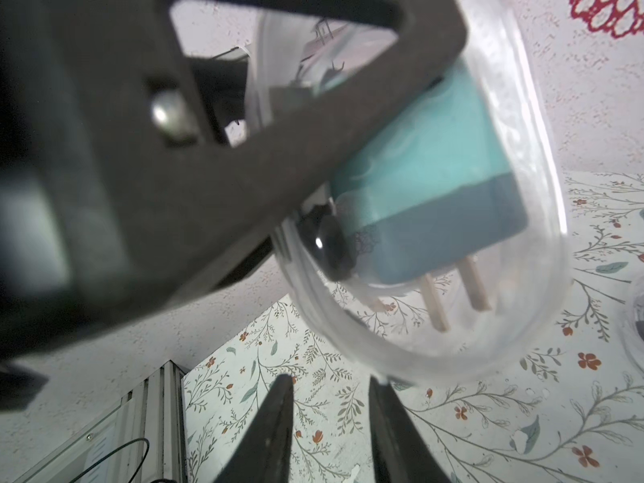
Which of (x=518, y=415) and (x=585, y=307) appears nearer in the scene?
(x=518, y=415)

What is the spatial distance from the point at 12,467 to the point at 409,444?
2.314 ft

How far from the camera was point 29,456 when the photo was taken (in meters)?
0.460

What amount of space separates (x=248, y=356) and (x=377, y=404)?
1.341 feet

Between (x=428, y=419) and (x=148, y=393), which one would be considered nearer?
(x=428, y=419)

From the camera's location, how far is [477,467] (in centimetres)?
22.3

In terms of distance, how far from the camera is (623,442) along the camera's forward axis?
197 millimetres

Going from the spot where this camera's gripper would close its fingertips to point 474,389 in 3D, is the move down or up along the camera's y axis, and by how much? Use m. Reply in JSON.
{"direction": "down", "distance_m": 0.089}

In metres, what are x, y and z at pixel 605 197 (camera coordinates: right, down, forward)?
(0.417, -0.061, 0.381)

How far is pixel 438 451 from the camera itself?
0.794 feet

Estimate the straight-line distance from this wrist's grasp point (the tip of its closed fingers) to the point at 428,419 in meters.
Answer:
0.228

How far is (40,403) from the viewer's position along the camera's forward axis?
44.8cm

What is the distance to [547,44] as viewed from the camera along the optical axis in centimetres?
41.4

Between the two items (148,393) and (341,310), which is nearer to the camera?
(341,310)

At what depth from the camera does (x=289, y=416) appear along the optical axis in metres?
0.088

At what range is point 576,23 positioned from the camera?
37.7cm

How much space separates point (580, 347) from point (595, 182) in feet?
0.997

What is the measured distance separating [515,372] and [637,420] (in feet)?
0.262

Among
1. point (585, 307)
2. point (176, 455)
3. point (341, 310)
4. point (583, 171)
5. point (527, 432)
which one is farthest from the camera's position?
point (583, 171)

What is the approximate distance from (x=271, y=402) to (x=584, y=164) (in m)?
0.635

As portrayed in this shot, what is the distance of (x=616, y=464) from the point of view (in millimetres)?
191

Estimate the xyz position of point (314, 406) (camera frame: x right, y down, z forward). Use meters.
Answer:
(-0.008, 0.184, 0.327)

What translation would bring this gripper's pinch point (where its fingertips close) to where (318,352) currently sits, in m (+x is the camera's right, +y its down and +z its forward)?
(-0.007, 0.098, 0.292)

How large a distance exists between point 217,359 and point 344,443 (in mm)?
274

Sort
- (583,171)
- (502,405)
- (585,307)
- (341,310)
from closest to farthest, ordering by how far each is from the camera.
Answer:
(341,310) < (502,405) < (585,307) < (583,171)

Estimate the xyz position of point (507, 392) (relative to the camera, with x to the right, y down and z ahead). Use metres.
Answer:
(0.177, 0.134, 0.253)

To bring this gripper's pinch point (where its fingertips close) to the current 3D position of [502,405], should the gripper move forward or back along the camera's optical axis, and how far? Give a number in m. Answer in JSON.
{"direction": "forward", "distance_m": 0.151}
